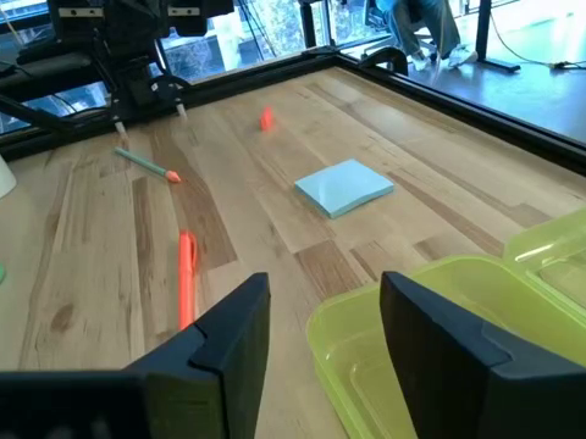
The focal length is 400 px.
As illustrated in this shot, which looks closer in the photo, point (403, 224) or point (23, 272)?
point (403, 224)

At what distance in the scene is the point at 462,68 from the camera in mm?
3128

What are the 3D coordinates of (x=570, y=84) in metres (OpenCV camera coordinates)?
(1.803, -0.876, 2.530)

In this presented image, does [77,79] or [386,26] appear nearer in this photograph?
[77,79]

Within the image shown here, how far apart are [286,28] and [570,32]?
2421 mm

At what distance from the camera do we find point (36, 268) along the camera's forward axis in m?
0.391

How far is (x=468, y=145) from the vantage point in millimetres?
443

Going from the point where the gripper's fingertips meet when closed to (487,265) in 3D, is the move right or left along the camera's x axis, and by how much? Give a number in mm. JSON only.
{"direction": "right", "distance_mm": 115}

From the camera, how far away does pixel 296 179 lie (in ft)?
1.461

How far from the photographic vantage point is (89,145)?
0.643 m

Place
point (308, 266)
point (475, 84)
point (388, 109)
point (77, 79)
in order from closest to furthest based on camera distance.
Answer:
point (308, 266) < point (388, 109) < point (77, 79) < point (475, 84)

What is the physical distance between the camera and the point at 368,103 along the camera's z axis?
1.936 ft

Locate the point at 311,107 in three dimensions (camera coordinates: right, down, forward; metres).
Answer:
(0.030, -0.174, 0.614)

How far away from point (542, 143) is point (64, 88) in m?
1.039

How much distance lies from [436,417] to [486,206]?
1.042ft

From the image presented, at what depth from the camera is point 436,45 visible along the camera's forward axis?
10.265 ft

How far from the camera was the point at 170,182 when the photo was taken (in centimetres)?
49.4

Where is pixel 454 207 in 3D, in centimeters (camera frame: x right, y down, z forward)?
(14.7, -1.1, 35.8)

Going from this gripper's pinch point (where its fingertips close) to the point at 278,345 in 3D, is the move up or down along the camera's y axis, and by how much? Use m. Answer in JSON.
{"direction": "down", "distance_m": 0.068}

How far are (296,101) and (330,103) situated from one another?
6.2cm

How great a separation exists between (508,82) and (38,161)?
299.6cm

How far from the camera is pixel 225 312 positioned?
79 mm

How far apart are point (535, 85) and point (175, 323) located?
3038 mm

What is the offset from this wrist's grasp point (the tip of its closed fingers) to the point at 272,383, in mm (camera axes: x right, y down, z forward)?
(-24, 85, 139)

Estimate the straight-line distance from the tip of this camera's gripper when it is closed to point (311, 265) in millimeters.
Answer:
222

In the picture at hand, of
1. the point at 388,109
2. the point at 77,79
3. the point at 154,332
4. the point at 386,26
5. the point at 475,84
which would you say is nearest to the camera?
the point at 154,332

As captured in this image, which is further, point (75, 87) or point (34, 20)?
point (34, 20)
